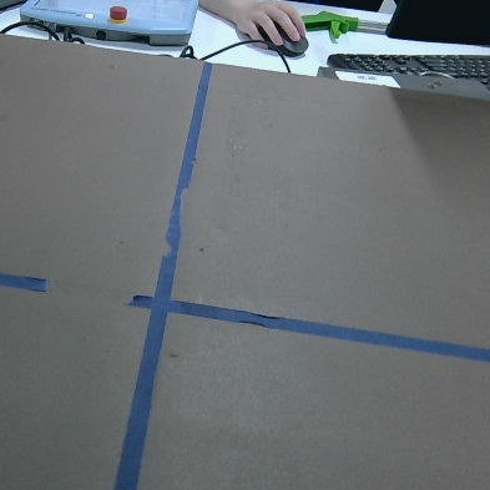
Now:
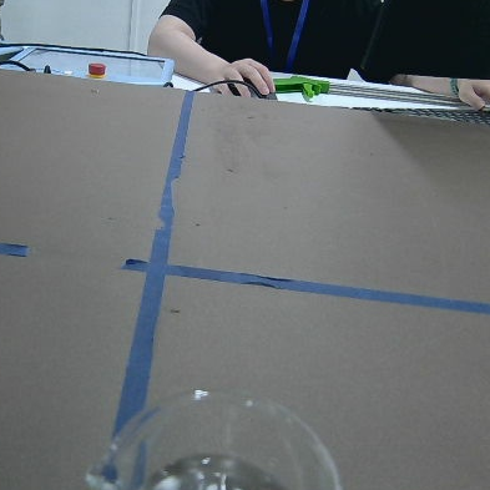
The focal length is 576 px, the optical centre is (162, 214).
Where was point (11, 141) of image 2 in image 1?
[32, 141]
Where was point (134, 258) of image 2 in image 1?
[140, 293]
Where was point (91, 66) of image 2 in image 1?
[112, 10]
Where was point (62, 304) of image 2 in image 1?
[76, 348]
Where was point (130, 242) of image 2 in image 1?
[138, 272]
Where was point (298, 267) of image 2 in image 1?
[289, 301]
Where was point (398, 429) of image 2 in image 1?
[351, 485]
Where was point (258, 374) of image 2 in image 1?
[240, 426]
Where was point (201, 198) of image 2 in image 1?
[207, 215]
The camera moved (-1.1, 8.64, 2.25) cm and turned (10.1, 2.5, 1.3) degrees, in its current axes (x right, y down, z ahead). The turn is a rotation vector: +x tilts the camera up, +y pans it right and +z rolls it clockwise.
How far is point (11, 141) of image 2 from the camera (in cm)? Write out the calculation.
Match in image 1: (32, 141)
Lens distortion: small
Corrected for the turn = (32, 141) rotated by (-10.1, -2.5, -1.3) degrees = (6, 246)
Shift in y = 246 - 141 = 105 px
Pixels from centre = 246 - 214 = 32 px
Depth = (focal length × move down - pixels from centre × move ahead) / shift = (576 × 8.64 - 32 × 2.25) / 105 = (4976.64 - 72) / 105 = 4904.64 / 105 = 46.7 cm
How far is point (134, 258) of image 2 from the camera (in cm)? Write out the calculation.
Match in image 1: (140, 293)
Lens distortion: small
Corrected for the turn = (140, 293) rotated by (-10.1, -2.5, -1.3) degrees = (116, 401)
Shift in y = 401 - 258 = 143 px
Pixels from centre = 401 - 214 = 187 px
Depth = (focal length × move down - pixels from centre × move ahead) / shift = (576 × 8.64 - 187 × 2.25) / 143 = (4976.64 - 420.75) / 143 = 4555.89 / 143 = 31.9 cm
